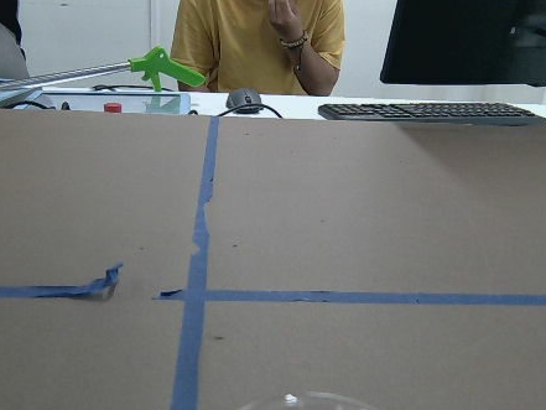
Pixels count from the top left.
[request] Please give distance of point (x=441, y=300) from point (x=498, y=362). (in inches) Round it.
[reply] ~2 in
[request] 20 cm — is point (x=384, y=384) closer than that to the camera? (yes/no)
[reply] no
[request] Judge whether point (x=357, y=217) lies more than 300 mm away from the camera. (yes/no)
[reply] yes
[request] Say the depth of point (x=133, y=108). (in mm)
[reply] ~1002 mm
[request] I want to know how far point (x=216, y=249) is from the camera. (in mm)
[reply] ~342 mm
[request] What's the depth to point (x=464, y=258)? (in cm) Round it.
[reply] ~35 cm
